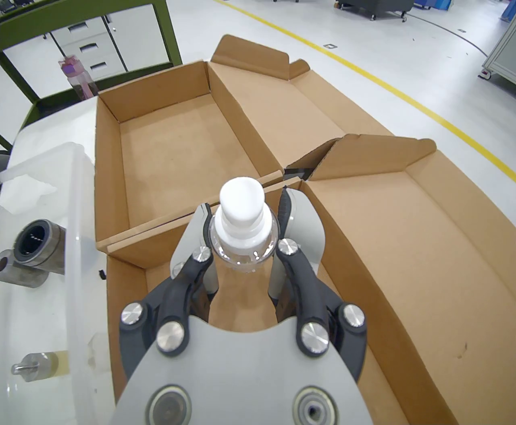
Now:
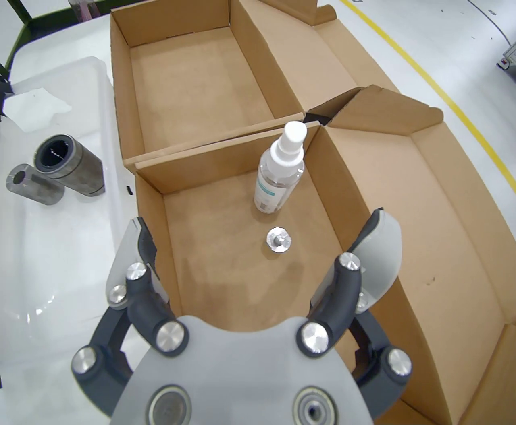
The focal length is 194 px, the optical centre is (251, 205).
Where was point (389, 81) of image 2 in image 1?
[371, 118]
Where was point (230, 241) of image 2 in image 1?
[218, 319]
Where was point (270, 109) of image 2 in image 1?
[253, 165]
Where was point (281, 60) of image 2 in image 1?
[256, 120]
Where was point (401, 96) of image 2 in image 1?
[384, 137]
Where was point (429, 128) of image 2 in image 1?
[423, 159]
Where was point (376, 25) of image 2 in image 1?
[353, 66]
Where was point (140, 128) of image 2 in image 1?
[126, 199]
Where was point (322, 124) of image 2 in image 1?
[303, 179]
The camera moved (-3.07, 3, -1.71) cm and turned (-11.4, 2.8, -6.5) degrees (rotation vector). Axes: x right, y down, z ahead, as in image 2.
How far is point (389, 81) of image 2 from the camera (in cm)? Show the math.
Match in image 1: (371, 118)
Lens distortion: too large to triangulate
Depth by eye ≈ 34.8 cm
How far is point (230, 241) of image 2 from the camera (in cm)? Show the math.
Match in image 1: (218, 319)
Lens distortion: small
Without the rotation = (218, 319) rotated by (11.4, -2.8, 6.5) degrees = (202, 268)
Parallax in x = 202 − 230 = -28 px
Pixels from centre = 202 − 251 = -49 px
Depth = (focal length × move right − pixels from centre × move ahead) / parallax = (194 × (-3.07) − (-49) × (-1.71)) / (-28) = (-595.58 − 83.79) / (-28) = -679.37 / (-28) = 24.3 cm
